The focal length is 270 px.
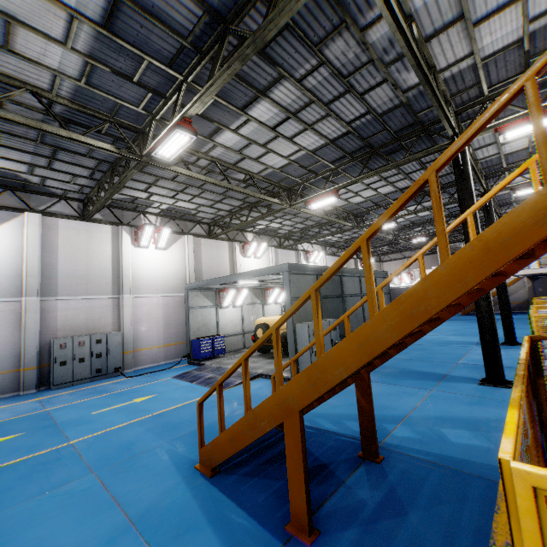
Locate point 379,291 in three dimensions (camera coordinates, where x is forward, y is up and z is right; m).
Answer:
(5.09, -0.34, 1.96)

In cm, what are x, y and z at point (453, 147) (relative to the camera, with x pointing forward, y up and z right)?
(252, 116, 165)

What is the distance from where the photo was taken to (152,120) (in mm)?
8578

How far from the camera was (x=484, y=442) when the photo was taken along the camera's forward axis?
5.37m

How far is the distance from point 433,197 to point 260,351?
14.1m

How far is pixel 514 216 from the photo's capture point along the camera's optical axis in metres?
2.21

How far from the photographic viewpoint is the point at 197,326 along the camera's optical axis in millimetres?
15922

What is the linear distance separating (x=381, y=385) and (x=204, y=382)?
680 centimetres

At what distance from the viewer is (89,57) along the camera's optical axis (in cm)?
649

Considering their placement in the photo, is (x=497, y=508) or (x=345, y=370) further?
(x=497, y=508)

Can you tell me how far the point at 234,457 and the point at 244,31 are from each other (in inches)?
337

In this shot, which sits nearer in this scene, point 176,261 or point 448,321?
point 176,261

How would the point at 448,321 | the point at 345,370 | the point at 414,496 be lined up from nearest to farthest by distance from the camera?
1. the point at 345,370
2. the point at 414,496
3. the point at 448,321

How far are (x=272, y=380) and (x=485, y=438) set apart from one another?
4.54 m

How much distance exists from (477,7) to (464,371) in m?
10.7

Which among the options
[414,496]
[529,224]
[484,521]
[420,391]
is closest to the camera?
[529,224]

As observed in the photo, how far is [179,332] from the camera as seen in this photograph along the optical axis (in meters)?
17.2

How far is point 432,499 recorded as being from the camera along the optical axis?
3992 mm

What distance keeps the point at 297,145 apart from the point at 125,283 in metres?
11.5

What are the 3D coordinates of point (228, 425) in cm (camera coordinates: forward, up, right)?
(705, -391, -116)

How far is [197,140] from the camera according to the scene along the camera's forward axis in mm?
10070

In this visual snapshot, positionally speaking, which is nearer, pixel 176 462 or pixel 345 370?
pixel 345 370

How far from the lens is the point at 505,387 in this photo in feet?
26.6
